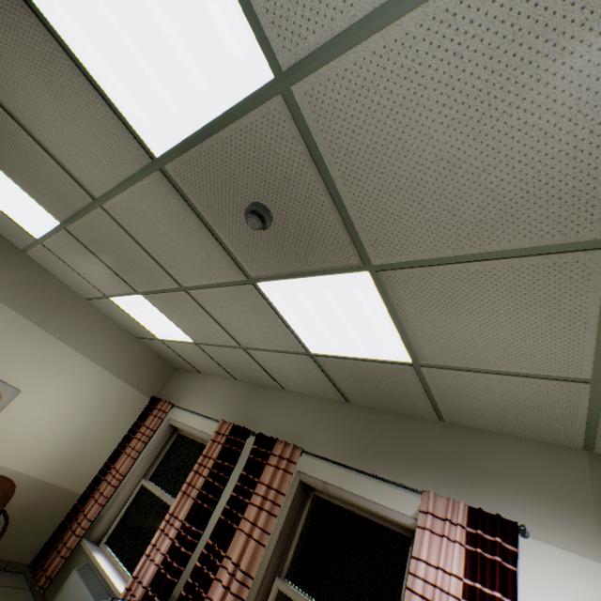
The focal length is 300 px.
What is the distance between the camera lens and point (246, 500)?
3.10 m

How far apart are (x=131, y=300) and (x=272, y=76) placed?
3.57 metres

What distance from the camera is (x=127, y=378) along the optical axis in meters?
5.24

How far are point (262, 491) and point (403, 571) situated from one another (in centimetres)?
140

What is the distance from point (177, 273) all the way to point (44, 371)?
3.28 meters

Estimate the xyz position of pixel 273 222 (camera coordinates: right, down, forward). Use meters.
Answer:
(-0.16, -0.47, 1.78)

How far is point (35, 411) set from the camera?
14.0 feet

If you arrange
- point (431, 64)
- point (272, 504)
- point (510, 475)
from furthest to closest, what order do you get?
point (272, 504)
point (510, 475)
point (431, 64)

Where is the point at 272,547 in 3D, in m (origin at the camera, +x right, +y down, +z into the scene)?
(-0.26, 2.32, 2.83)

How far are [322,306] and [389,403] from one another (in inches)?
58.1

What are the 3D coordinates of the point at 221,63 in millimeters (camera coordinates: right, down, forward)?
(-323, -966, 1225)

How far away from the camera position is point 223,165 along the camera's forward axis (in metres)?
1.62

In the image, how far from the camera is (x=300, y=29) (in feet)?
3.39

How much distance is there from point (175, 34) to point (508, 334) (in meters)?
2.16

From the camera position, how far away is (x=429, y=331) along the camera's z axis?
6.38ft

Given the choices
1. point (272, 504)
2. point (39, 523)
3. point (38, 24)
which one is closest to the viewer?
point (38, 24)

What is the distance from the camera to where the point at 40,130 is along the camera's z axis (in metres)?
2.04

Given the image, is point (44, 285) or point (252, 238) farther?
point (44, 285)

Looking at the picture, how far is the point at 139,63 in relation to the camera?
4.50 feet

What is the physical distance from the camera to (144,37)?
4.17ft

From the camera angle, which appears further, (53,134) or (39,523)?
(39,523)

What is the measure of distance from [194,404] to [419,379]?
375 centimetres
